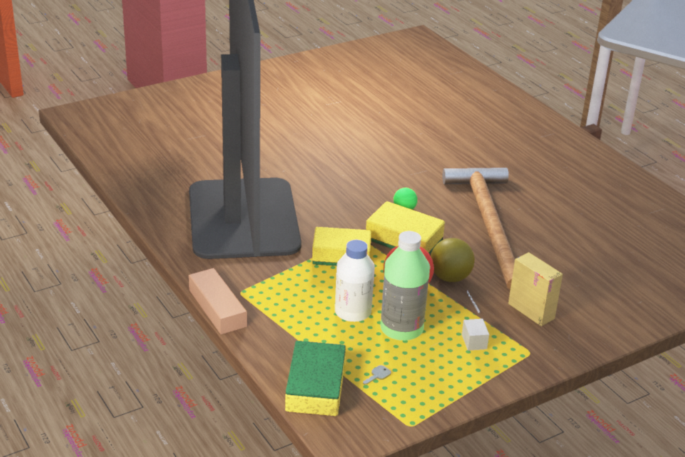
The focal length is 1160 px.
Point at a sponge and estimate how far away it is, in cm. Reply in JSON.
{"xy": [402, 221], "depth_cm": 183.1}
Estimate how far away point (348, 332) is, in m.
1.652
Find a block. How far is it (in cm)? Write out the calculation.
Position in the image: (475, 334)
Opposite edges: (474, 319), (476, 349)
Apparent size = sqrt((476 - 474)**2 + (349 - 319)**2) = 30 px
True size ~ 4.3 cm
Depth = focal length * true size / apparent size = 1160 * 4.3 / 30 = 166.3 cm
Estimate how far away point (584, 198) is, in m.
1.978
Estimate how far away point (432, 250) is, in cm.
182.3
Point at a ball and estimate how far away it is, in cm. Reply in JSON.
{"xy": [405, 198], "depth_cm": 189.4}
